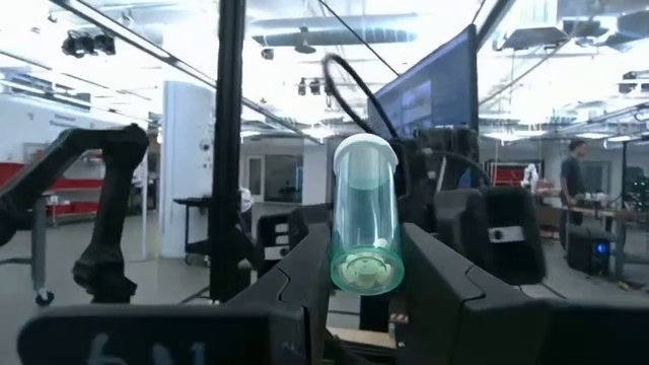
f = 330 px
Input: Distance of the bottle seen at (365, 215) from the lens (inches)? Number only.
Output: 3.9
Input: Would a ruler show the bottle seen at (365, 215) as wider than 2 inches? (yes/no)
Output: No
